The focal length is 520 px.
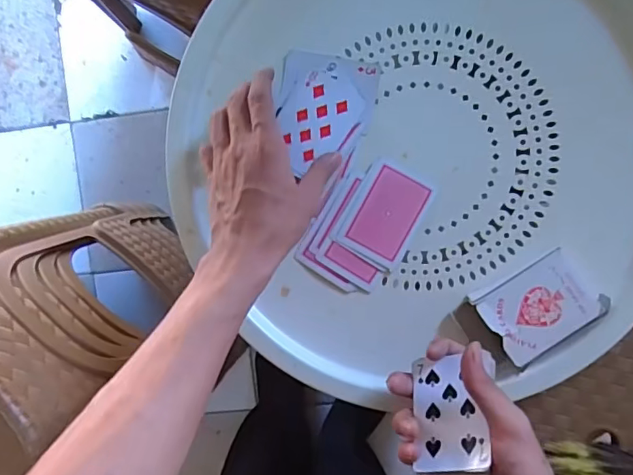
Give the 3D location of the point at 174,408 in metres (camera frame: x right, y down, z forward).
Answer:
(-0.084, 0.102, 0.309)

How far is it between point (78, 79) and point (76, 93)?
2.7 centimetres

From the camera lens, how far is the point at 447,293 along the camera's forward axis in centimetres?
47.2

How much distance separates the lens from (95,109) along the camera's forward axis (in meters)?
1.009

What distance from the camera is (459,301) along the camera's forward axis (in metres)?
0.469

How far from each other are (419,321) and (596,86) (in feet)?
0.828

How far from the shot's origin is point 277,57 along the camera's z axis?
471mm

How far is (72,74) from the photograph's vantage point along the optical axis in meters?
1.007

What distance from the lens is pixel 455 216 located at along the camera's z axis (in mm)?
468

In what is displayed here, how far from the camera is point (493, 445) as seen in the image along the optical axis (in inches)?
13.92

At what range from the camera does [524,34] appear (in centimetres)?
44.8

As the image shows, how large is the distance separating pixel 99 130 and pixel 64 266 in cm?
44.2

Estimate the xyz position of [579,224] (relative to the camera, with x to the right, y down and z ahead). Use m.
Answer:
(0.229, -0.012, 0.453)

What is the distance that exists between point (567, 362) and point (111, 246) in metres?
0.608

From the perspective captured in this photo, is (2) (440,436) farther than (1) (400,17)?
No

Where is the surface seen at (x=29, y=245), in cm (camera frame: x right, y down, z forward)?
(-34.7, 0.9, 62.8)

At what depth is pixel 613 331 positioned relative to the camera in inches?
17.51

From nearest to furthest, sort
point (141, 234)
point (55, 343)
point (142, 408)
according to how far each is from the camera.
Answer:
1. point (142, 408)
2. point (55, 343)
3. point (141, 234)

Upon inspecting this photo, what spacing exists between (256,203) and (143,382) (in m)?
0.148

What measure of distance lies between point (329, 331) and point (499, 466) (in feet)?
0.617

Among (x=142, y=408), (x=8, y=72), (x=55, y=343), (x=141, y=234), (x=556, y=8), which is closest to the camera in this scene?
(x=142, y=408)

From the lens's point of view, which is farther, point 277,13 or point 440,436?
point 277,13

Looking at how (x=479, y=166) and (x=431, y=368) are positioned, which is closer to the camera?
(x=431, y=368)
